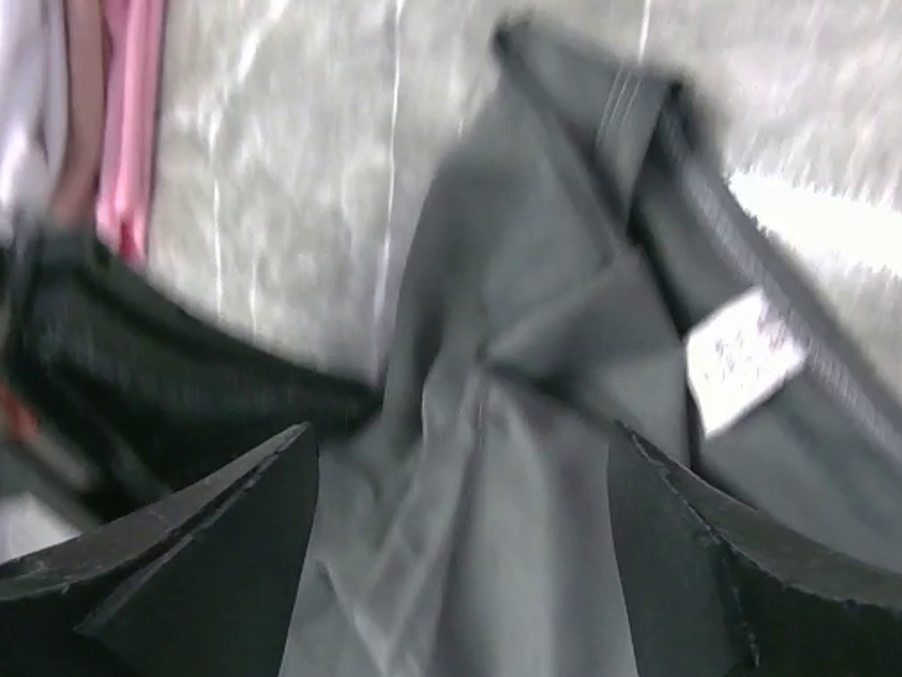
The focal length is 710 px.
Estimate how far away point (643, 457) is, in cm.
12.0
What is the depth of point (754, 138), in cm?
17.2
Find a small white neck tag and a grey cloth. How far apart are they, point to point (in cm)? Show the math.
Small white neck tag: at (743, 353), depth: about 17.9 cm
Grey cloth: at (460, 654), depth: about 25.2 cm
Offset across the image: about 13.1 cm
Depth offset = 25.2 - 17.9 = 7.3 cm
Straight-line distance = sqrt(offset across the image^2 + depth offset^2) = sqrt(13.1^2 + 7.3^2) = 15.0 cm
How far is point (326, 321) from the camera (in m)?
0.296
